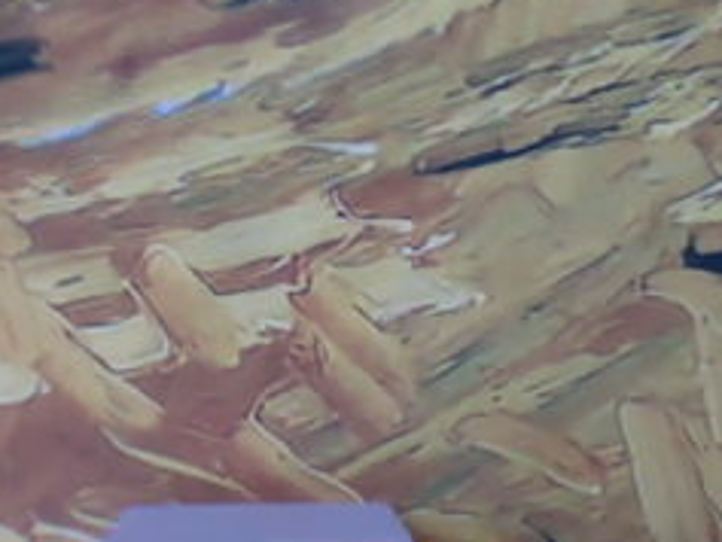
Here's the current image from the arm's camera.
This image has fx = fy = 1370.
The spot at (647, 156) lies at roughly thirty-one centimetres from the camera.
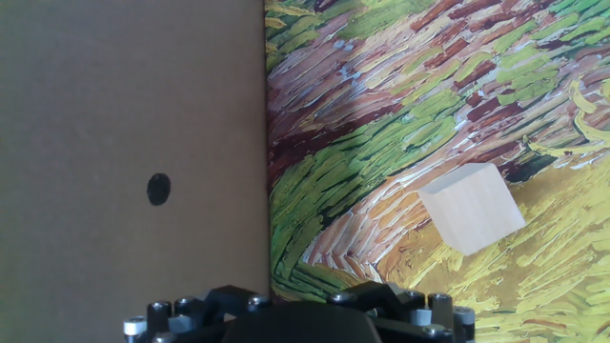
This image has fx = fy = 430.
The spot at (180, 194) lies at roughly thirty-one centimetres from the camera.
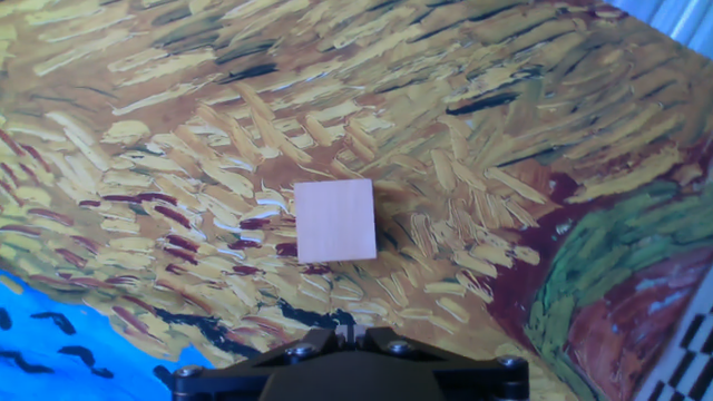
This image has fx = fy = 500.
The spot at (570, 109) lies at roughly forty-three centimetres from the camera.
